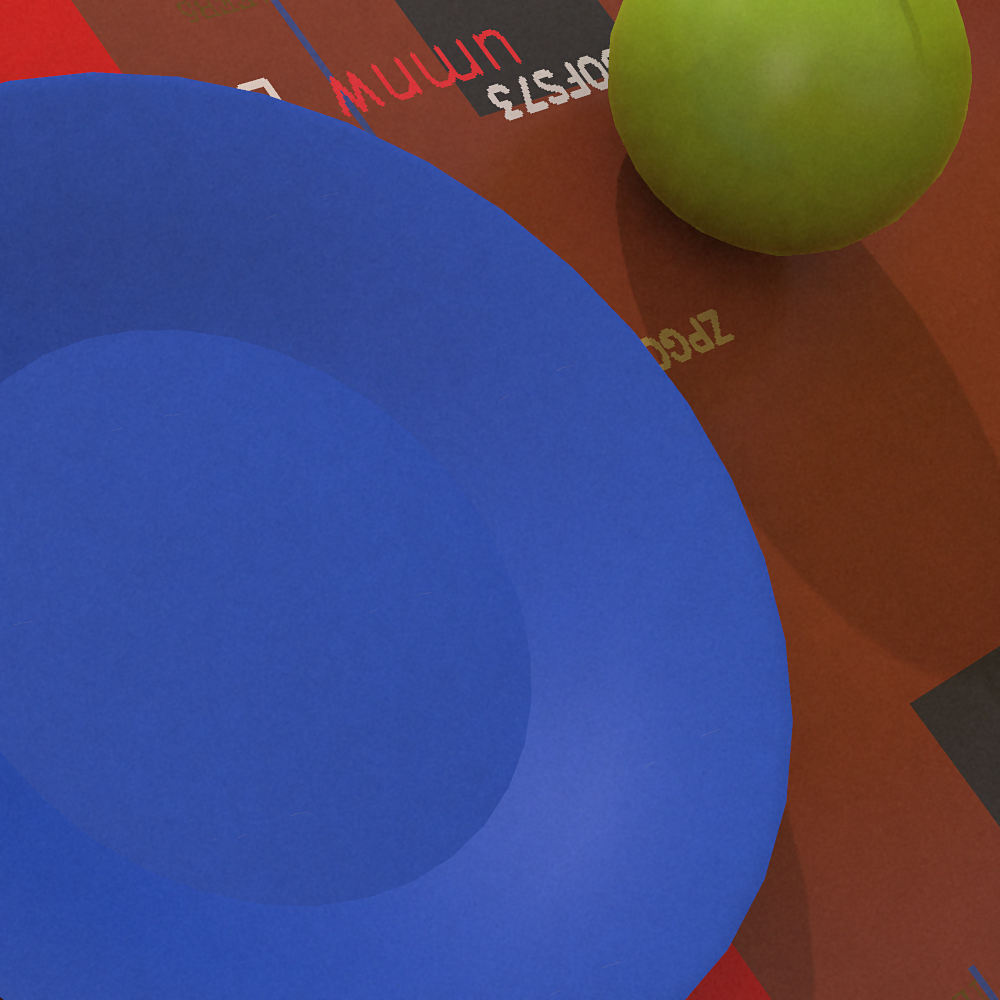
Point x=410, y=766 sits 44.2 centimetres from the camera.
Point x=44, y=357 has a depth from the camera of 44.9 centimetres.
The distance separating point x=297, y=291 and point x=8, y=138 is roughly 6.0 centimetres.
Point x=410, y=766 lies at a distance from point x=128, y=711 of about 5.0 centimetres.
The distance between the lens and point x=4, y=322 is 44.5 centimetres.
